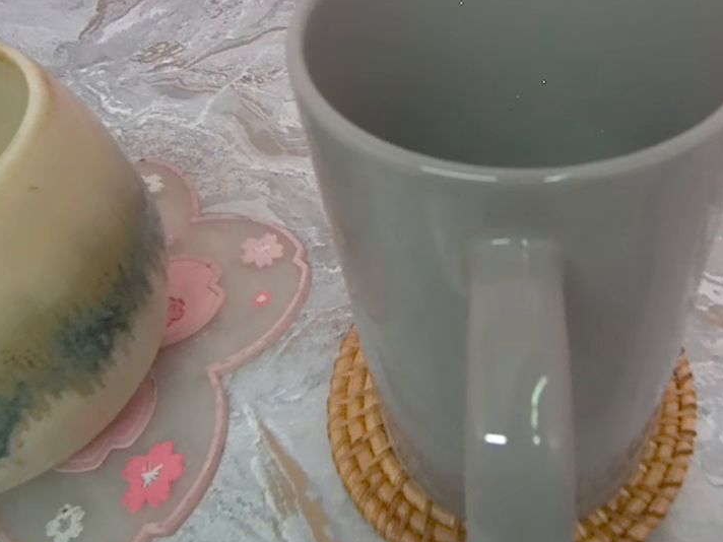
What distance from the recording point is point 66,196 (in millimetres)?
165

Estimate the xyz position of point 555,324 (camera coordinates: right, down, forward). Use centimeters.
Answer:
(2.6, 0.6, 8.8)

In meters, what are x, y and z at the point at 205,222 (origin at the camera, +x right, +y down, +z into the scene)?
(-0.056, -0.018, 0.270)

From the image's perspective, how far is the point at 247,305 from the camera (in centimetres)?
24.0

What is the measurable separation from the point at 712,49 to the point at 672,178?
0.042 meters

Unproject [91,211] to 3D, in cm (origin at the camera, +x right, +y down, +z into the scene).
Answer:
(-6.1, -1.3, 17.1)

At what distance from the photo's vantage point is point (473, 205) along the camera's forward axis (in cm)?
9.2

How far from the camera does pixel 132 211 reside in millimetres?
184

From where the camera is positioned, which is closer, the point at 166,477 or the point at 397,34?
the point at 397,34

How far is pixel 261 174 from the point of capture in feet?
0.933

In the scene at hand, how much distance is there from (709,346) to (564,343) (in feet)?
0.466

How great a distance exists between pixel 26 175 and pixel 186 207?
12.1 cm

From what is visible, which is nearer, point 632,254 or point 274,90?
point 632,254

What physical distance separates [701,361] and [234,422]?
143 mm

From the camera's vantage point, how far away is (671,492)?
6.75 inches

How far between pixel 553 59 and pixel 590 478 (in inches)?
3.56

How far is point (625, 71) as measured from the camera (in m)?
0.142

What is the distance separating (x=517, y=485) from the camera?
0.083 meters

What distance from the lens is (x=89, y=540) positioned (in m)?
0.198

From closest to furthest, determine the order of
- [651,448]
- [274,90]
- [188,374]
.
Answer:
[651,448]
[188,374]
[274,90]

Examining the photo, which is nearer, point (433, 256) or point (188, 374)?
point (433, 256)

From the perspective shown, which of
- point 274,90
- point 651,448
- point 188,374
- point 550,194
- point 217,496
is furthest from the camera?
point 274,90

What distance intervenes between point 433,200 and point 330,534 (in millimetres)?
121
